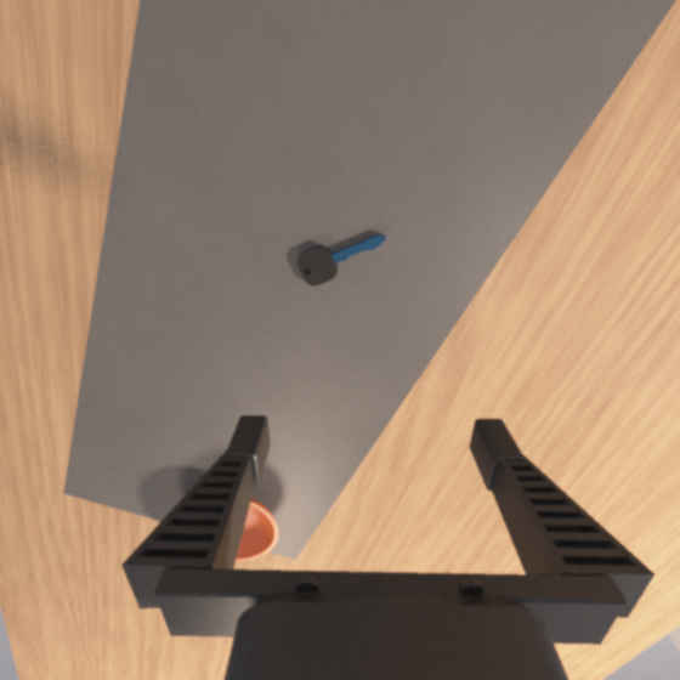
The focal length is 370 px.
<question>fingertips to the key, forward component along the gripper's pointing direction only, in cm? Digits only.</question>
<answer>9.7</answer>
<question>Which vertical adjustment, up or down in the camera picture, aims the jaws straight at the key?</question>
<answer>up</answer>
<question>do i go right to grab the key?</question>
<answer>No.</answer>
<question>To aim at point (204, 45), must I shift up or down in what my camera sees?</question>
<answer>up</answer>
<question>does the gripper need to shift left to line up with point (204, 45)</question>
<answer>Yes.</answer>
